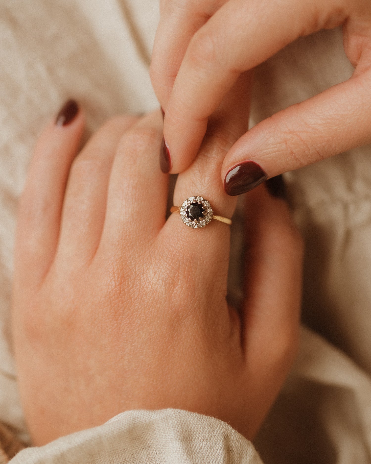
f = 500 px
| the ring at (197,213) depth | 152 mm |
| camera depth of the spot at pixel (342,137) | 139 mm |
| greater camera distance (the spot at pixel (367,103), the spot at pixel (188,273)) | the spot at pixel (188,273) |
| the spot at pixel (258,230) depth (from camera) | 184 mm |
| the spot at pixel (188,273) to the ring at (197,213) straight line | 20 mm |
